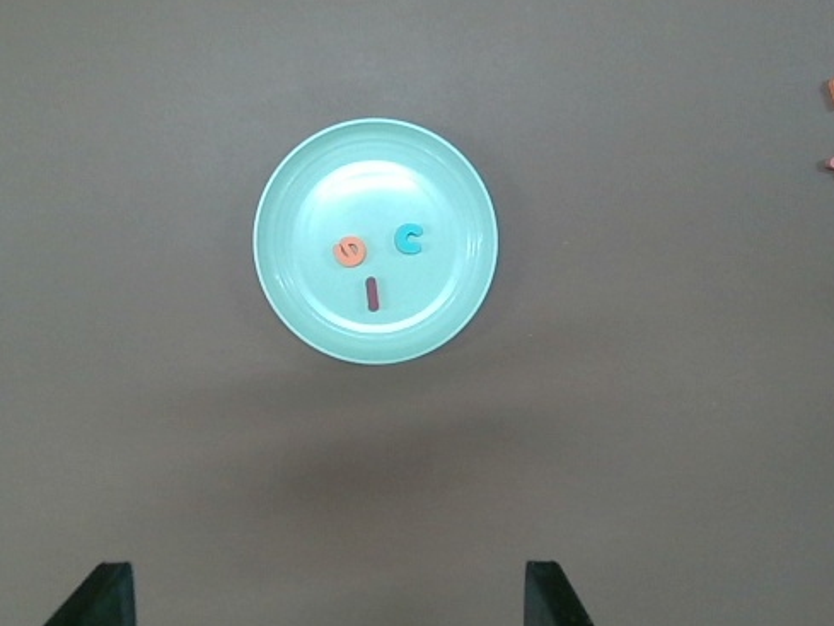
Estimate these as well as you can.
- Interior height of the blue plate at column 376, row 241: 1.9 cm
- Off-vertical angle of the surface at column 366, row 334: 67°
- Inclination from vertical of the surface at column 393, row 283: 87°
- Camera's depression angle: 81°
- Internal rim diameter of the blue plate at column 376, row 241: 18.6 cm
